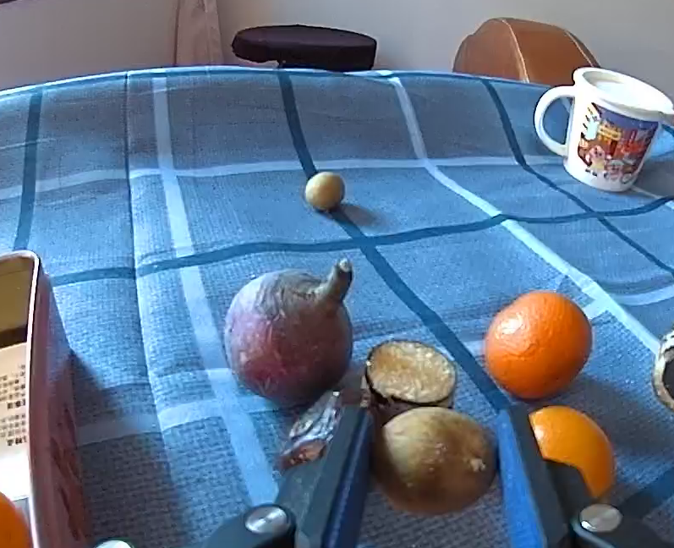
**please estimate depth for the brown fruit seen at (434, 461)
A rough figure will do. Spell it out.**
one hundred five millimetres

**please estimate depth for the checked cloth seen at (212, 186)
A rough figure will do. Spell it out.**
three hundred thirty-nine millimetres

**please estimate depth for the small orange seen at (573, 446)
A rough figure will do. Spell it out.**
one hundred fifty-one millimetres

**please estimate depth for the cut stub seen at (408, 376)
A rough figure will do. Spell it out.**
one hundred seventy-eight millimetres

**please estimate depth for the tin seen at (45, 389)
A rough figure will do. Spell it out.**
one hundred forty-six millimetres

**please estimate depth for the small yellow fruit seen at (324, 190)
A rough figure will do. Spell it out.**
three hundred thirty-two millimetres

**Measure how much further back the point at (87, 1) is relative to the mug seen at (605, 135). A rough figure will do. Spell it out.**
one thousand sixty-two millimetres

